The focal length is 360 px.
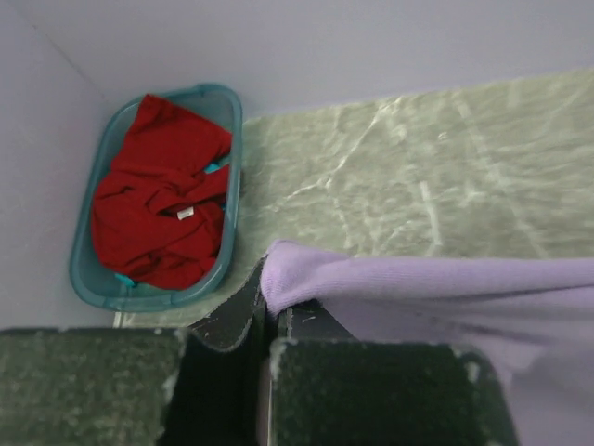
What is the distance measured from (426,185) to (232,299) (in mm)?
485

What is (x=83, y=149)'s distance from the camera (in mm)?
576

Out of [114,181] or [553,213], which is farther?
[114,181]

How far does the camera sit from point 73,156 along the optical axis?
55.6 cm

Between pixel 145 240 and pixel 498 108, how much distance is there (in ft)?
1.860

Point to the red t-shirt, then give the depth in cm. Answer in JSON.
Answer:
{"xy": [158, 204], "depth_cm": 52.1}

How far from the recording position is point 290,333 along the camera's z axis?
0.078 m

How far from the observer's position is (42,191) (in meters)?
0.498

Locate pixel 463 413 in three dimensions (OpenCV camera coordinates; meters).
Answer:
(0.014, 0.015, 0.030)

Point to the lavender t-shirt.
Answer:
[418,288]

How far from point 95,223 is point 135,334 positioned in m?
0.591

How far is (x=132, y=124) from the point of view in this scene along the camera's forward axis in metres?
0.620

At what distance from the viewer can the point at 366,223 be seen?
52.9cm

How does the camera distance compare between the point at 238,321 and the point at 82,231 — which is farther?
the point at 82,231

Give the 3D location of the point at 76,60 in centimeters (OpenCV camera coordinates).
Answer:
(-34.5, -25.9, 56.5)

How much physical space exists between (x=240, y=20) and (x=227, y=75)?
0.104 m

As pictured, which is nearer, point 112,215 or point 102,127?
point 112,215

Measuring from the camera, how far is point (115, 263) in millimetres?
533

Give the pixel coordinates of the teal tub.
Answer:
(232,121)

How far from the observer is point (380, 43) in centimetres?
52.0
